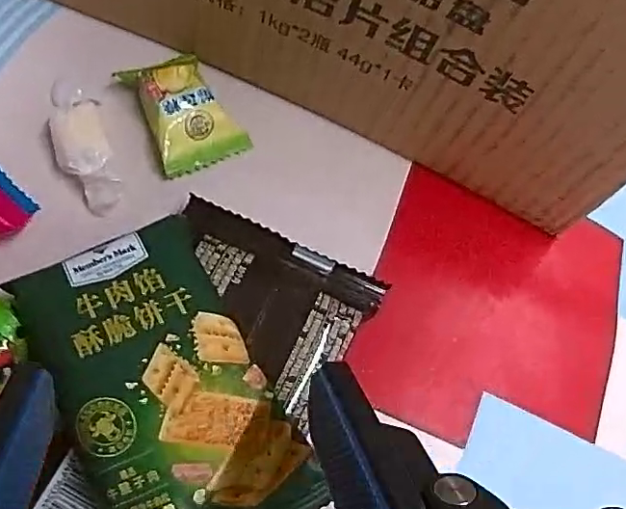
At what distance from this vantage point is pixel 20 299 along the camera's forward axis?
5.17 inches

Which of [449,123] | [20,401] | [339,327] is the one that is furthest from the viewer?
[449,123]

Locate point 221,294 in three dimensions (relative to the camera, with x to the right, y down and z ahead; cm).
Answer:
(-2.3, 1.0, 15.1)

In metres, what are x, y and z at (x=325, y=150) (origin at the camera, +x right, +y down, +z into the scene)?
(0.004, -0.034, 0.197)

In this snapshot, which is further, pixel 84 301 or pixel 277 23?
pixel 277 23

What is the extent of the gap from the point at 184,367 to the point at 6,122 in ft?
0.351

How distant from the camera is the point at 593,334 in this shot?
0.196 meters

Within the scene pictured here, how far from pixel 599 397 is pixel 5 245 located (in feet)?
0.653

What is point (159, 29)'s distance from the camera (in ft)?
0.626

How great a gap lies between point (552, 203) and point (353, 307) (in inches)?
3.23

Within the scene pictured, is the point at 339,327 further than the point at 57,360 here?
Yes

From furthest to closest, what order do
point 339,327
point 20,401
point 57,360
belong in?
point 339,327 → point 57,360 → point 20,401

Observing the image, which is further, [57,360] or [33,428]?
[57,360]

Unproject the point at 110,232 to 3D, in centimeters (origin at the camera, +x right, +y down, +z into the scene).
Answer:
(-5.9, -0.6, 16.5)

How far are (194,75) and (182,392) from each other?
103 mm

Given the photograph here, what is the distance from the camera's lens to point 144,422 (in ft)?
0.401

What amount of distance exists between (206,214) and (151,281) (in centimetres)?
3.2

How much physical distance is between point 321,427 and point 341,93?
0.368 feet

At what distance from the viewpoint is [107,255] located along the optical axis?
5.47 inches

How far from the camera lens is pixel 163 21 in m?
0.185

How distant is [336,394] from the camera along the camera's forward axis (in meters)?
0.110

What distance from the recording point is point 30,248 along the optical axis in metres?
0.157

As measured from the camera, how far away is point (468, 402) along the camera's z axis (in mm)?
173
